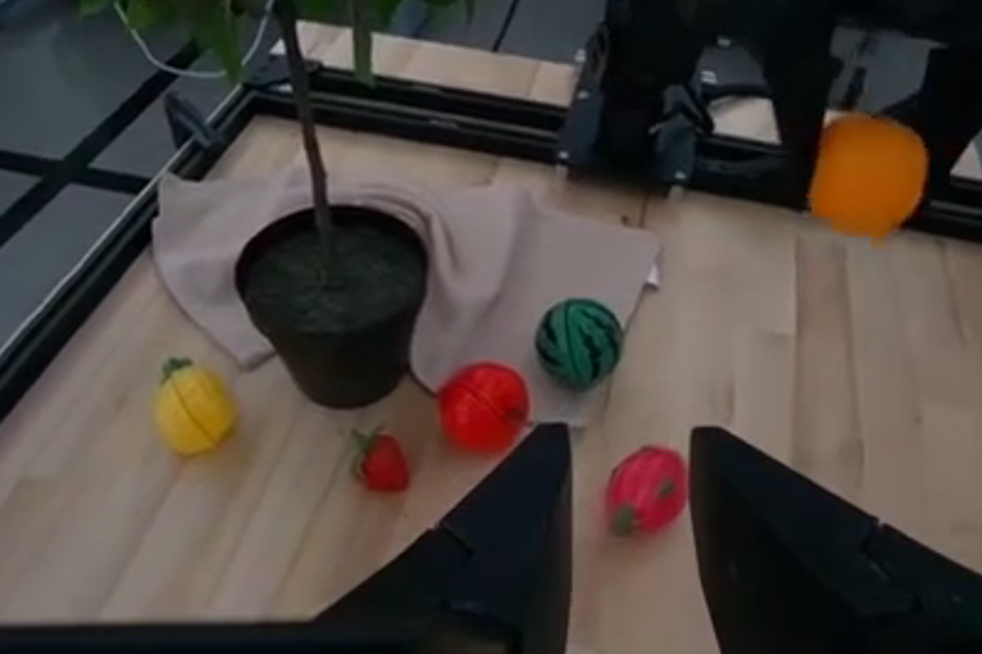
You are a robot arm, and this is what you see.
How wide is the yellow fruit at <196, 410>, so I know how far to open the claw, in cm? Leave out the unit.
4
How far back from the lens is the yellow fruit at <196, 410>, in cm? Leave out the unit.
50
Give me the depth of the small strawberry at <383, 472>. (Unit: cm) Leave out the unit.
50
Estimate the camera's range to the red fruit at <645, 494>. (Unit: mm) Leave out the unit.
478
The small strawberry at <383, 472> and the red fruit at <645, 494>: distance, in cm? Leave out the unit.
16
